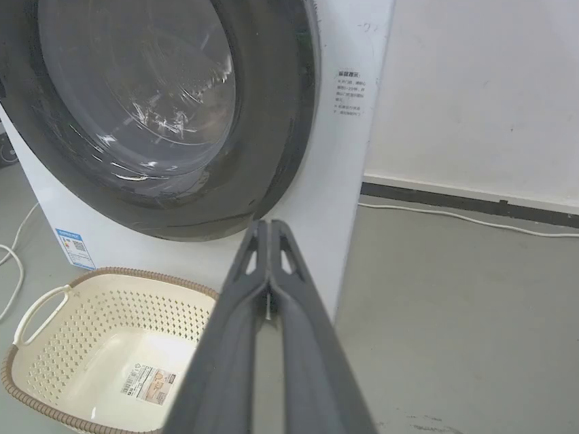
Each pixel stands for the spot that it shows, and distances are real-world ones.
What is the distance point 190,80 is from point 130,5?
11.5cm

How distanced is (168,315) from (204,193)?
0.297m

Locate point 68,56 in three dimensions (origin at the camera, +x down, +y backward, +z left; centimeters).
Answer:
(-23.7, -45.0, 32.4)

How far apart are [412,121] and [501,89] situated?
0.670 feet

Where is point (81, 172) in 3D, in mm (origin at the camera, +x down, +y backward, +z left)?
(-71, -503, 335)

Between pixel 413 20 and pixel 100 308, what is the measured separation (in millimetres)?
906

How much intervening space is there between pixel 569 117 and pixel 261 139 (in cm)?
83.3

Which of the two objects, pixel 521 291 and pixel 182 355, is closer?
pixel 182 355

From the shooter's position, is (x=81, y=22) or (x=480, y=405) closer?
(x=81, y=22)

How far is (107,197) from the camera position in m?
0.509

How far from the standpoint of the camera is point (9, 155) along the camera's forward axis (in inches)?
45.89

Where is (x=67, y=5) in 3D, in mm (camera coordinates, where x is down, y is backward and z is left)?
(-284, -406, 297)

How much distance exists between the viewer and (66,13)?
0.412 metres

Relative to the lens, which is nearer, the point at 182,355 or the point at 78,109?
the point at 78,109

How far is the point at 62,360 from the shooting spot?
1.745 ft

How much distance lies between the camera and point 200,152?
489 mm

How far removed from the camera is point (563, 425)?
0.559 m

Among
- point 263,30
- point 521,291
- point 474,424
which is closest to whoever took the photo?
point 263,30

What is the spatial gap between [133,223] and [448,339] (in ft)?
2.069

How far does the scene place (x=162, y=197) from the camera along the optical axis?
470 millimetres

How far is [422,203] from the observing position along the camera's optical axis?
3.365 feet

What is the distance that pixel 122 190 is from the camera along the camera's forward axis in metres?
0.490

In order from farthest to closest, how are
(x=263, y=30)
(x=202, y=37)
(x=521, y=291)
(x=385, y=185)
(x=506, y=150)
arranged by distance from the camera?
(x=385, y=185) > (x=506, y=150) > (x=521, y=291) > (x=202, y=37) > (x=263, y=30)
